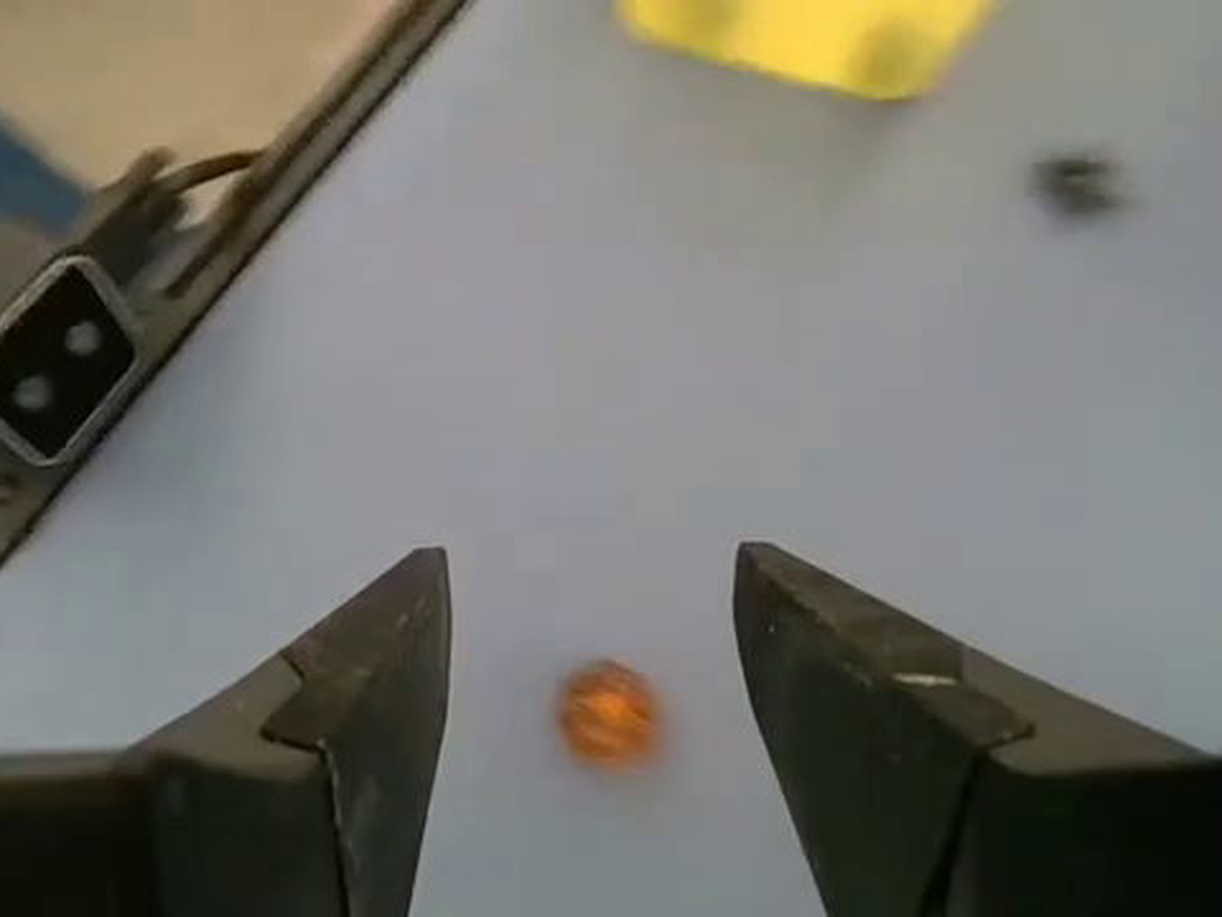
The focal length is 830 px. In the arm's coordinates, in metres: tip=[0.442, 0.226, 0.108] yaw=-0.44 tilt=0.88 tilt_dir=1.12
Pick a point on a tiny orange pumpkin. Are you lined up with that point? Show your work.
Tiny orange pumpkin: pixel (607, 709)
Going straight down, the gripper lands at: (548, 749)
Gap right in the picture ≈ 0.015 m
Gap up in the picture ≈ 0.009 m
Picture right, in the arm's axes = (cos(yaw), sin(yaw)) = (cos(-0.44), sin(-0.44)) = (0.905, -0.426)
Picture up, in the arm's axes = (-sin(yaw), cos(yaw)) = (0.426, 0.905)
Move = gap right × picture right + gap up × picture up = 0.015 × (0.905, -0.426) + 0.009 × (0.426, 0.905) = (0.017, 0.002) m
Goal = tip + move = (0.442, 0.226) + (0.017, 0.002) = (0.459, 0.228) m
Distance to move = √(0.017² + 0.002²) = 0.017 m
Lined up (within 0.02 m)? 0.017 < 0.02, so yes
